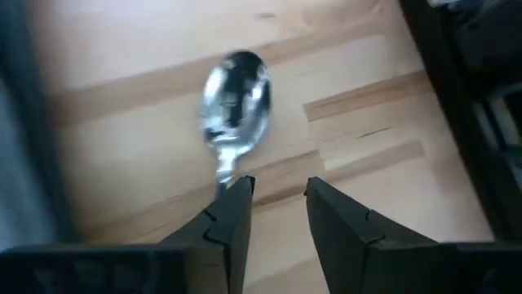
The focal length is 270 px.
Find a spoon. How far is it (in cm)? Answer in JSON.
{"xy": [236, 103], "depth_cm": 14.2}
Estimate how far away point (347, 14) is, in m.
0.169
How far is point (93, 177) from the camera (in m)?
0.134
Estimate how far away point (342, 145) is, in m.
0.157
